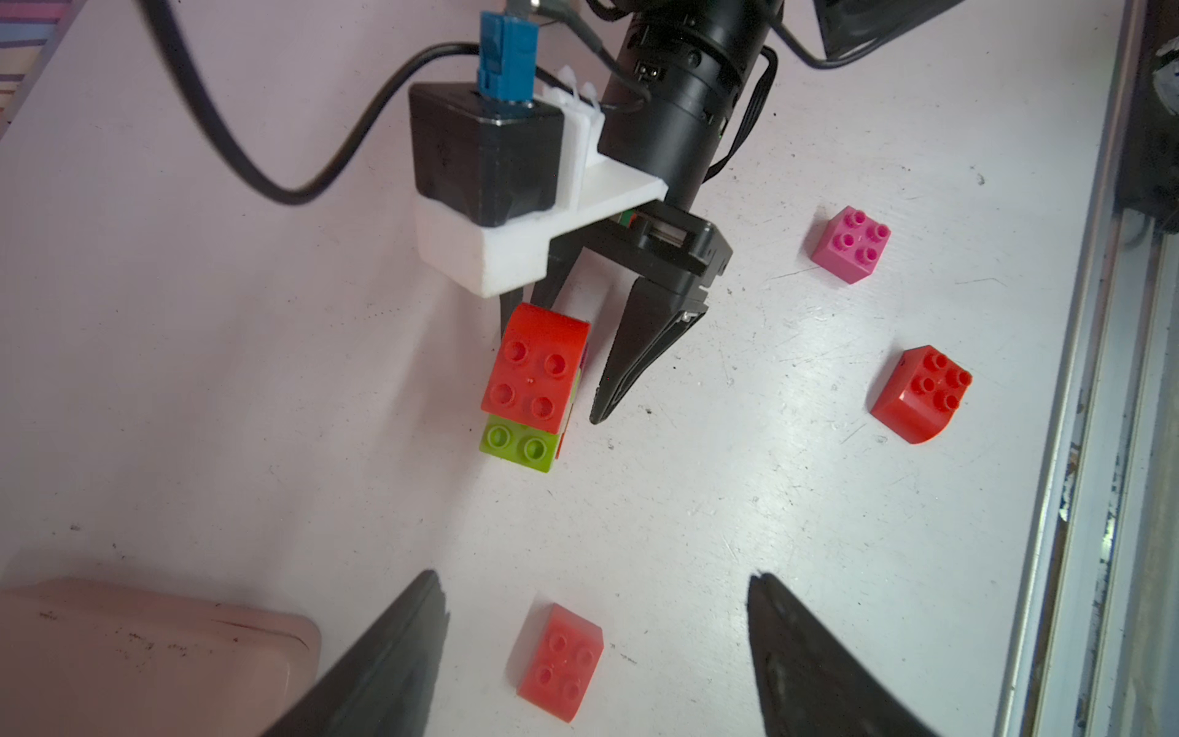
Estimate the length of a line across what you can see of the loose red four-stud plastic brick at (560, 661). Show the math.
Actual size ≈ 3.2 cm
Edges: (536, 652), (592, 675)
Size in pixels = √((592 − 536)² + (675 − 652)²) = 61 px
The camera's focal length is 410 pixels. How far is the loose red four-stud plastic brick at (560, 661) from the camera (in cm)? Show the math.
Distance = focal length × actual size ÷ size in pixels = 410 × 3.2 ÷ 61 = 21.5 cm
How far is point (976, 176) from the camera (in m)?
0.29
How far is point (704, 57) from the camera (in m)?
0.16
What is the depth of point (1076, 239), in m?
0.28
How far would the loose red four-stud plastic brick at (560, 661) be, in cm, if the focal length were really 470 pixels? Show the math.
Distance = focal length × actual size ÷ size in pixels = 470 × 3.2 ÷ 61 = 24.7 cm
